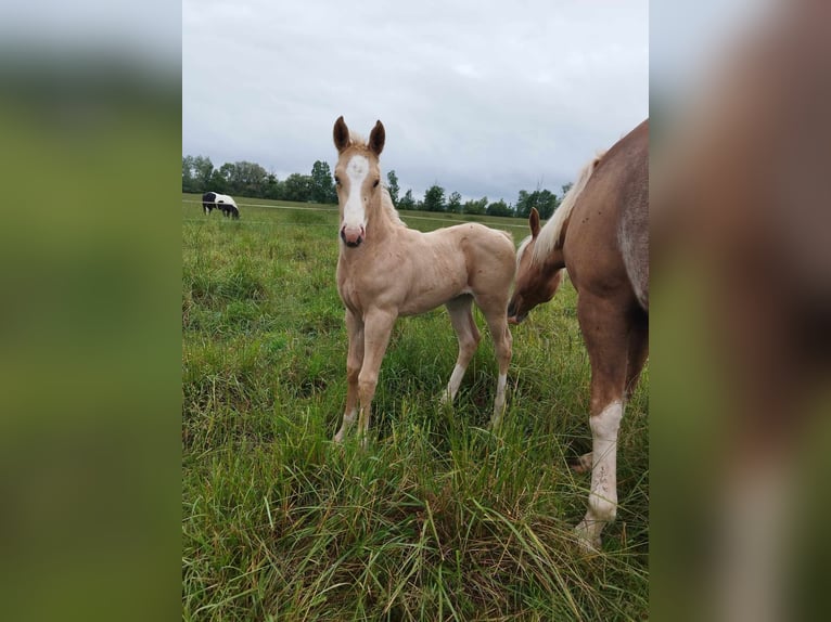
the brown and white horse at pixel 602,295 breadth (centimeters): 49
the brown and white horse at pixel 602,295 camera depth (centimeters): 186
